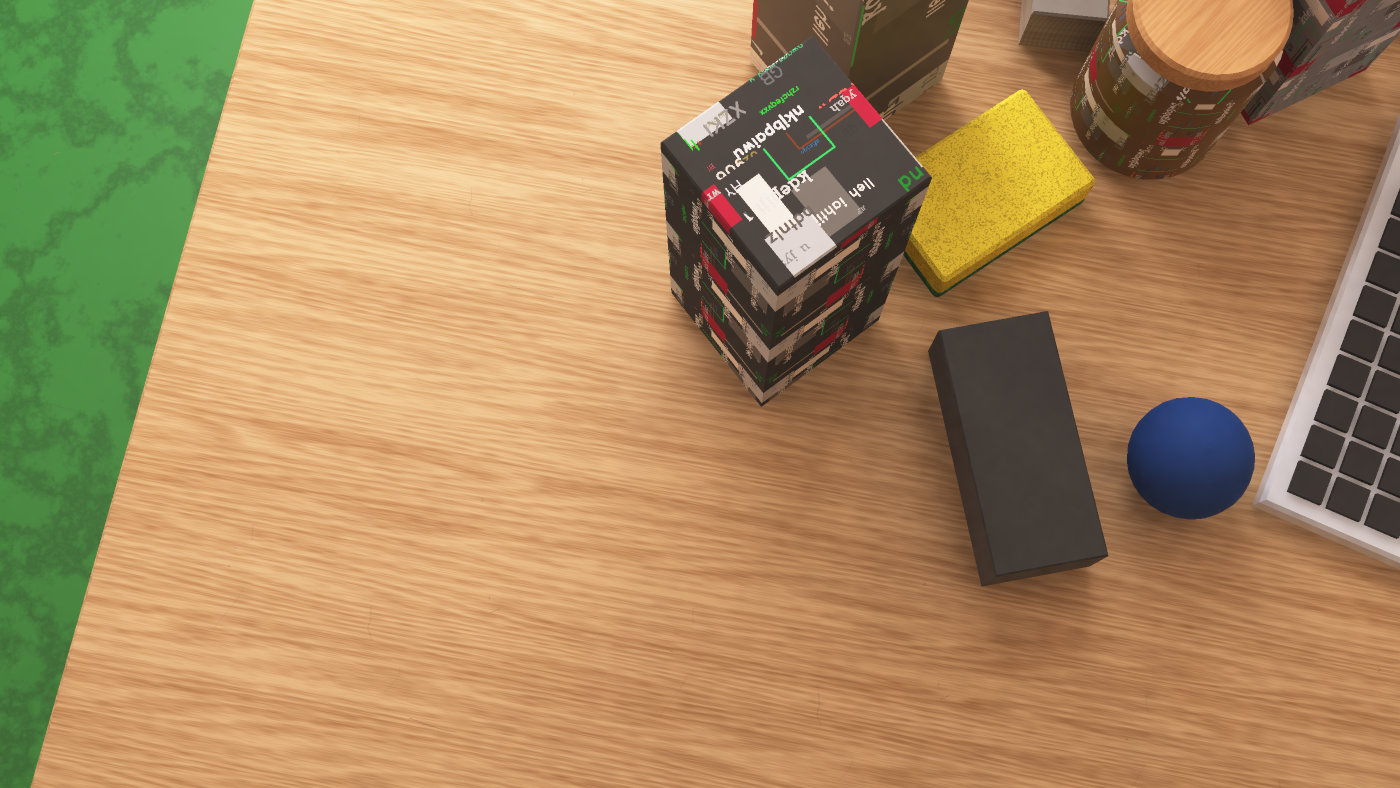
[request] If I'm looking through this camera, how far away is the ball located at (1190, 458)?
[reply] 69.8 centimetres
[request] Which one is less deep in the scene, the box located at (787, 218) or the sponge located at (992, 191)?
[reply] the box
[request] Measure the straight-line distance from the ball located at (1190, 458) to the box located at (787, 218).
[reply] 23.9 centimetres
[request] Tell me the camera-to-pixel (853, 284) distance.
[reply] 65.8 centimetres
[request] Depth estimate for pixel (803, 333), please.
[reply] 67.6 centimetres
